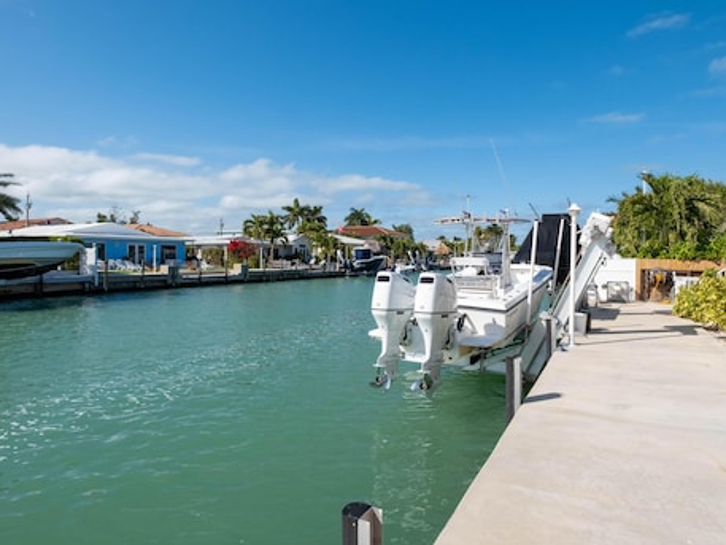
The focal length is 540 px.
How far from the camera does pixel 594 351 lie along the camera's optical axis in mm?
9796

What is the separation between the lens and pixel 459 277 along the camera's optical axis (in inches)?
437

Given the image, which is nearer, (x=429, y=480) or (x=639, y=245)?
(x=429, y=480)

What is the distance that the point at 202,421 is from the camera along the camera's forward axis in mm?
9890

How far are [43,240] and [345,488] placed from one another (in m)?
35.6

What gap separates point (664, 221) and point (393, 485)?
85.2 feet

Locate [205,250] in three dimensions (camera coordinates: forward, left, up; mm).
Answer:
(71386, 19950, 2834)

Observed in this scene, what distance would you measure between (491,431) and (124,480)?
572cm

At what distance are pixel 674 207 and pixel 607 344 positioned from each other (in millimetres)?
20065

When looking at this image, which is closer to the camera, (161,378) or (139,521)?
(139,521)

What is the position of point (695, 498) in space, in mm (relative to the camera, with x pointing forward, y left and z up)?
(4013, -2549, -1733)

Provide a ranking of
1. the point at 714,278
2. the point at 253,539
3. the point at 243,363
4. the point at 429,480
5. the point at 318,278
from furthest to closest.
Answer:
the point at 318,278
the point at 243,363
the point at 714,278
the point at 429,480
the point at 253,539

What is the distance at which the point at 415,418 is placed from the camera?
10001 mm

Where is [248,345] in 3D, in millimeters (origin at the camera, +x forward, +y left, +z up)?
(18175, 3698, -2396)

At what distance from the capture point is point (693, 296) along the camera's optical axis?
13.0 metres

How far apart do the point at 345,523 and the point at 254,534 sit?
345 centimetres

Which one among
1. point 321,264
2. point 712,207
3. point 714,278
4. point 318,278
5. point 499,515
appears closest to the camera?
point 499,515

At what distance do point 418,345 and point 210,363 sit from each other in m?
8.35

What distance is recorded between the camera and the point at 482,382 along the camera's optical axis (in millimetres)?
12788

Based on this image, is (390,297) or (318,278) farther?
(318,278)

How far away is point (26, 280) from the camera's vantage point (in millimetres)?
34523

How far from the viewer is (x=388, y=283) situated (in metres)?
8.68

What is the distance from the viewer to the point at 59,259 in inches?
1324
